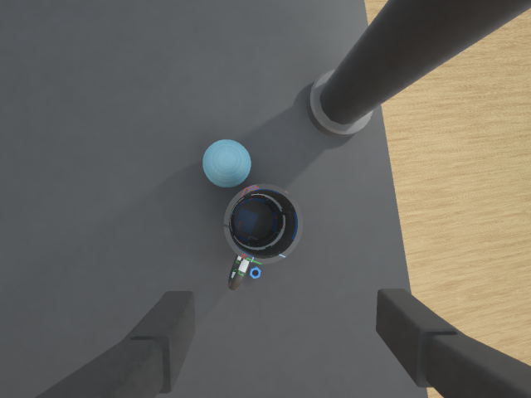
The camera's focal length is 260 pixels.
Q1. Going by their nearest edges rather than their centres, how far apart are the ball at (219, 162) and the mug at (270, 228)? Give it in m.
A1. 0.014 meters

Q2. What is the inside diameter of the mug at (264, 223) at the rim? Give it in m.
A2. 0.065 meters

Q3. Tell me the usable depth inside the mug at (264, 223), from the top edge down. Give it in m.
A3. 0.098 meters

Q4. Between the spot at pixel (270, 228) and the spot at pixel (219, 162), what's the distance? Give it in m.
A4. 0.113 meters

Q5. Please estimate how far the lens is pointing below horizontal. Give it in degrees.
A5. 81 degrees

